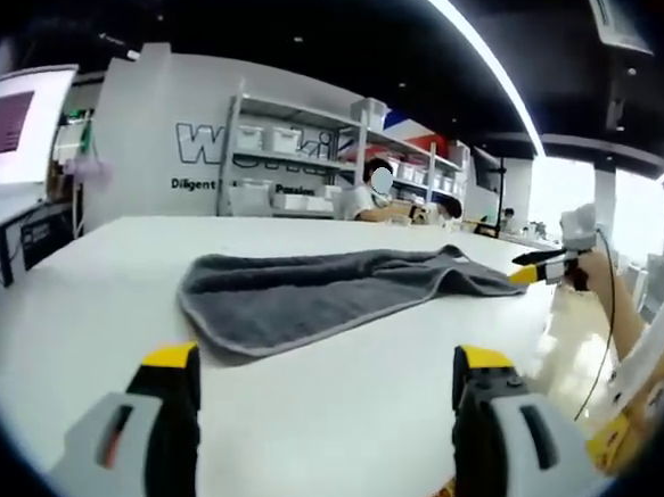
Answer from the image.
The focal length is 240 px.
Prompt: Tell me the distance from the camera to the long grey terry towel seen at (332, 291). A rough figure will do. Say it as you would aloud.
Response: three hundred thirty-nine millimetres

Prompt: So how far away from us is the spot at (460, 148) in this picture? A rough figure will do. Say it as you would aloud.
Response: four thousand five hundred twenty millimetres

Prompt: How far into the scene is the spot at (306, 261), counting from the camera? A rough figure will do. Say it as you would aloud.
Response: four hundred millimetres

